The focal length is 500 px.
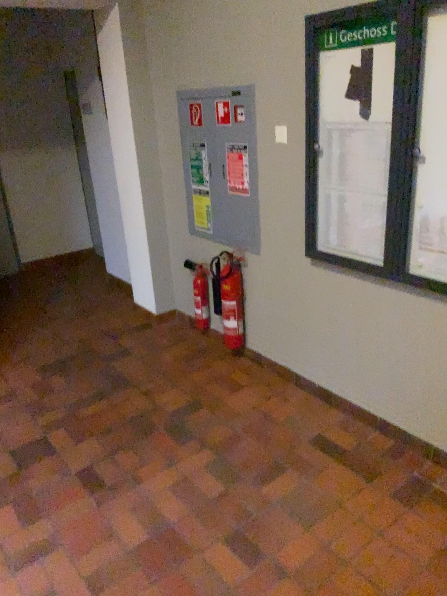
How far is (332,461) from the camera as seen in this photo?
244 centimetres

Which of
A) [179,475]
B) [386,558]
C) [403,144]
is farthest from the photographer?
[179,475]

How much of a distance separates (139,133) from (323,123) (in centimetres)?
172

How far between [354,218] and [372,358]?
72cm

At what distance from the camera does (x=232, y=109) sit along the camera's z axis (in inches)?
113

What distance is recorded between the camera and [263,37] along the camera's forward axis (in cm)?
254

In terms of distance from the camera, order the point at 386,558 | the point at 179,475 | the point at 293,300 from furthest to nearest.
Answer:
the point at 293,300
the point at 179,475
the point at 386,558

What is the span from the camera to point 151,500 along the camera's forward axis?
2.29 metres

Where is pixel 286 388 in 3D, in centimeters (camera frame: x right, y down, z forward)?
(39, 60, 305)

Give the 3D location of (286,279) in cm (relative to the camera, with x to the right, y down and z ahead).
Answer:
(37, -7, 291)

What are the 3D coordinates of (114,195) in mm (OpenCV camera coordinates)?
(-970, -858, 4457)

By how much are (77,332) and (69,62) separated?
247 centimetres

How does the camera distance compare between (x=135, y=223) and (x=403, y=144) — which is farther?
(x=135, y=223)

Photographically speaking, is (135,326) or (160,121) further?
(135,326)

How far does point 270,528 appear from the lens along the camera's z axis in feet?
6.84

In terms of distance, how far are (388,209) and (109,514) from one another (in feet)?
6.02

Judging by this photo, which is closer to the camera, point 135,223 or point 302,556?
point 302,556

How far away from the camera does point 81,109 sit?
4633 millimetres

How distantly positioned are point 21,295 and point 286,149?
336 centimetres

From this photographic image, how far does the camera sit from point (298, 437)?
2.62m

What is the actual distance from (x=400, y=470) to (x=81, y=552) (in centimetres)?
147

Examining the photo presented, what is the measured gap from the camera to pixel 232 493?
2.29 meters

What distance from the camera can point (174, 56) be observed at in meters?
3.22
